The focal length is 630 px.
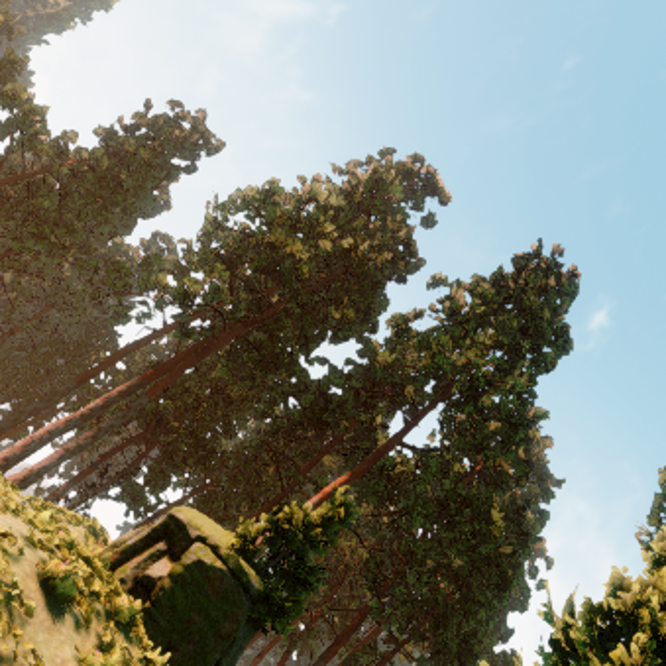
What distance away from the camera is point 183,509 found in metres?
17.8

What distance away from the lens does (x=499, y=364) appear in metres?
34.9

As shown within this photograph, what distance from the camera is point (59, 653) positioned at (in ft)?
33.8

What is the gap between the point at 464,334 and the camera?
118 ft

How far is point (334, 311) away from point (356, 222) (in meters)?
8.52

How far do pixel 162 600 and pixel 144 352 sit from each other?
63.3m

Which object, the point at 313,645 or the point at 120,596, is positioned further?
the point at 313,645

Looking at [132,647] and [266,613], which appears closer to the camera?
[132,647]

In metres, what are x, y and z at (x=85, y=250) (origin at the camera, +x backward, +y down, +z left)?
(-68.15, -8.89, 24.36)

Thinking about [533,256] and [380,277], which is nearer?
[533,256]

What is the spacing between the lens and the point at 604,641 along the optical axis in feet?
44.5

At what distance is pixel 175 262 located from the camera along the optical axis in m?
64.7

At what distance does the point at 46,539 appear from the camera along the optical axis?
38.6 ft

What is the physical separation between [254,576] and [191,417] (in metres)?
36.2

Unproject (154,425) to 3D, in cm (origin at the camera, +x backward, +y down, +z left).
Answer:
(-5287, 674, 1328)

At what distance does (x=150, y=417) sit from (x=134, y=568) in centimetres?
3632

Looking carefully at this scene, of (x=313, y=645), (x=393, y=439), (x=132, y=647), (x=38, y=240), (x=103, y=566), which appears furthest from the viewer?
(x=313, y=645)

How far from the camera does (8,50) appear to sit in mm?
61775

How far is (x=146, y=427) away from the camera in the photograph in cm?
5231

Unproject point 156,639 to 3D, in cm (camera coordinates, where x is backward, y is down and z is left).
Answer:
(-1606, 684, 381)

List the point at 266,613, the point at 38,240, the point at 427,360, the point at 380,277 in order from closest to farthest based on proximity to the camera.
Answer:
the point at 266,613
the point at 427,360
the point at 380,277
the point at 38,240

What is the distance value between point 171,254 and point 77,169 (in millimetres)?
26791

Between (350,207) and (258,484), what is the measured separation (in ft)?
75.8
